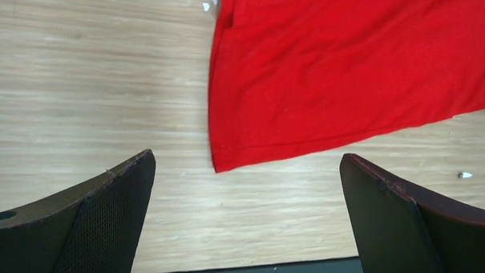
Input: How close are the fingertips to the red cloth at (355, 35), distance-wise? (Unit: millimeters) Digits only.
Output: 246
